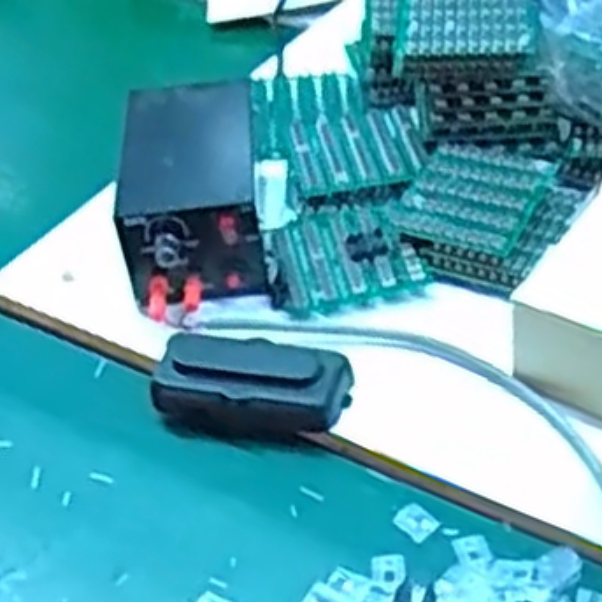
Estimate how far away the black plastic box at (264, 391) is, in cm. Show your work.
Edge pixels: (151, 375), (351, 398)
Physical size ≈ 11.2 cm
Apparent size = √((351 − 151)² + (398 − 375)²) = 201 px
Focal length ≈ 1150 px
Distance from the camera = focal length × physical size ÷ apparent size = 1150 × 11.2 ÷ 201 = 64.1 cm
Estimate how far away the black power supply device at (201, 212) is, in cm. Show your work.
Edge pixels: (175, 86), (196, 304)
Physical size ≈ 13.4 cm
Apparent size = √((196 − 175)² + (304 − 86)²) = 219 px
Distance from the camera = focal length × physical size ÷ apparent size = 1150 × 13.4 ÷ 219 = 70.4 cm
